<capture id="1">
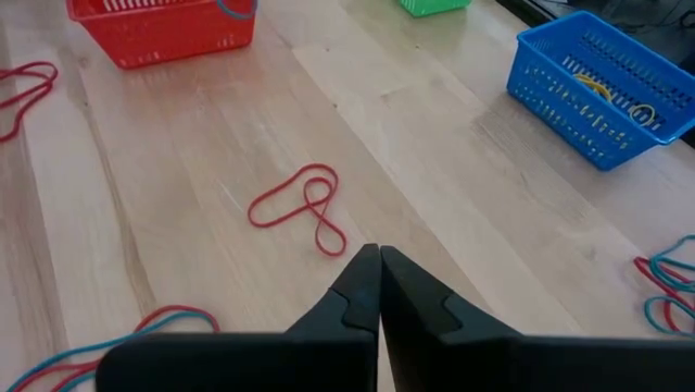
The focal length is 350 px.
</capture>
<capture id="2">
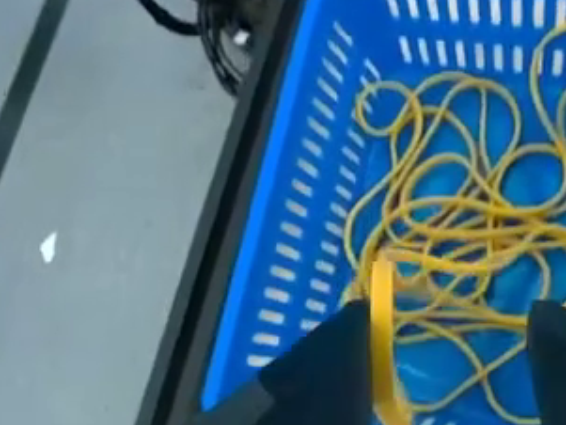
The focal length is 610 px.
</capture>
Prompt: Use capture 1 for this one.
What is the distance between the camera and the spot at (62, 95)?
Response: 296 mm.

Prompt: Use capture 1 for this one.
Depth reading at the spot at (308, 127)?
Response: 307 mm.

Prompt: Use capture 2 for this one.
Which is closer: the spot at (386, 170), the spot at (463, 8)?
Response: The spot at (463, 8).

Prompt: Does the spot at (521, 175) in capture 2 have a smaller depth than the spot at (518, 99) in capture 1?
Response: Yes.

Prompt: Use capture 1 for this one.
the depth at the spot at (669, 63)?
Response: 321 mm.

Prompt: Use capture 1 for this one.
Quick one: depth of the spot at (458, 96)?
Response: 354 mm.

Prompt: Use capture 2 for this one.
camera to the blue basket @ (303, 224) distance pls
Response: 200 mm.

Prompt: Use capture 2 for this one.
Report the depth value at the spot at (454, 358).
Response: 201 mm.

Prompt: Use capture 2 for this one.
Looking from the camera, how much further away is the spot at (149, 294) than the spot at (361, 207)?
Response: 1053 mm.

